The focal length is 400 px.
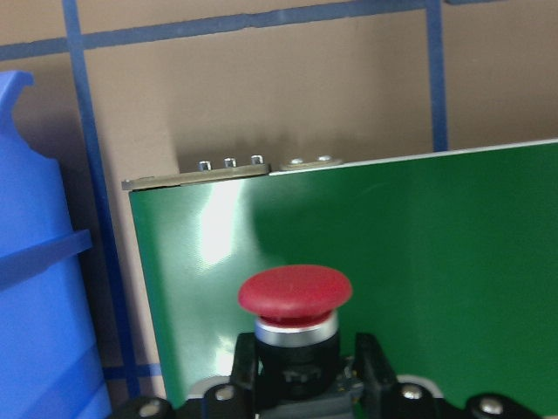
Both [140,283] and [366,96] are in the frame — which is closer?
[366,96]

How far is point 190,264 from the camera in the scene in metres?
0.223

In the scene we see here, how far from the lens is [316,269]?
0.540ft

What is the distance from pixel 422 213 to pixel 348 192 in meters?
0.041

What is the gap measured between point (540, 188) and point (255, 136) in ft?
0.563

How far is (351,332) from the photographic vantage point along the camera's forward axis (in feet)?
0.736

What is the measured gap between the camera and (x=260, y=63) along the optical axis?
272 mm

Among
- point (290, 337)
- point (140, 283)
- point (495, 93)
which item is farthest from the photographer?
point (140, 283)

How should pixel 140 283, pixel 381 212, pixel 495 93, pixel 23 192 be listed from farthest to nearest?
pixel 140 283 > pixel 495 93 > pixel 23 192 > pixel 381 212

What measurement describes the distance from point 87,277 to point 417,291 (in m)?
0.232

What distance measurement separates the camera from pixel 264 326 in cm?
14.0

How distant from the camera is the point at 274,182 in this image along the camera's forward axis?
21.4 cm

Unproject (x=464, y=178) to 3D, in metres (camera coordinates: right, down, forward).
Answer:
(0.095, -0.017, 0.210)

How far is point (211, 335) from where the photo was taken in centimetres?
22.8

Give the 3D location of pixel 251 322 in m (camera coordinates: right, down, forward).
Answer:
(-0.017, 0.062, 0.226)

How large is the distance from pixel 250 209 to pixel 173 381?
0.365 feet

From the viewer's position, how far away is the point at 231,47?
271 mm

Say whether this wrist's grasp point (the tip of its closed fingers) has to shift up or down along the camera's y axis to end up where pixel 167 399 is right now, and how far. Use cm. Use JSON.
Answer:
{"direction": "down", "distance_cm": 5.3}

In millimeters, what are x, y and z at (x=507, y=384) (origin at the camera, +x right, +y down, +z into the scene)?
(126, 96, 224)

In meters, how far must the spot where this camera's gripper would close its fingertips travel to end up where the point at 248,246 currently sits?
0.077

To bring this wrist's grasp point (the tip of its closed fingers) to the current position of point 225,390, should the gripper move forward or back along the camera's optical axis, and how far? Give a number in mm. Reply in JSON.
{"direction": "back", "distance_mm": 48}

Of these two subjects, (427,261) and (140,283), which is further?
(140,283)

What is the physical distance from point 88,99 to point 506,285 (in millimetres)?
288

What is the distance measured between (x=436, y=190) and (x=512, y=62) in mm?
123

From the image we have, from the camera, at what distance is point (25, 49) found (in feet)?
0.908

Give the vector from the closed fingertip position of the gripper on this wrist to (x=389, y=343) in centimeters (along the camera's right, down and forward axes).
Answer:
(4.7, 1.6, 6.4)

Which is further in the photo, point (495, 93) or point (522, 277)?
point (495, 93)
